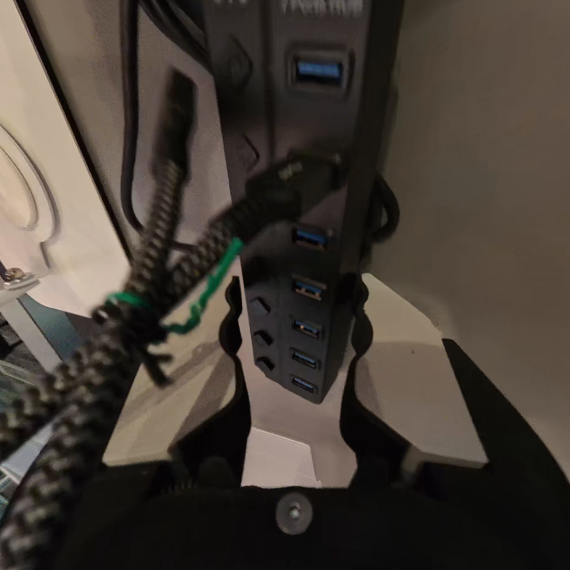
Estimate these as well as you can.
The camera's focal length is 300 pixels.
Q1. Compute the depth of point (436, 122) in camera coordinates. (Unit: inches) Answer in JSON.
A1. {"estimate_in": 4.0}

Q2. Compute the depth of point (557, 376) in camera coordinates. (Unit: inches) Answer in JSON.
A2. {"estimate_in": 4.9}

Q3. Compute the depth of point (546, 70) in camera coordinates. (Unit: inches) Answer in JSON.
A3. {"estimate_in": 3.4}

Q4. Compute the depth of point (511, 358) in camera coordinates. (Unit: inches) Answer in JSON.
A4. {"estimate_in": 5.1}

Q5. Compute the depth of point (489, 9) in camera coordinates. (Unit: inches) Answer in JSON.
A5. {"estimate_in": 3.4}

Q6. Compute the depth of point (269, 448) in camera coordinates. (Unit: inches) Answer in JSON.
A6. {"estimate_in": 9.1}

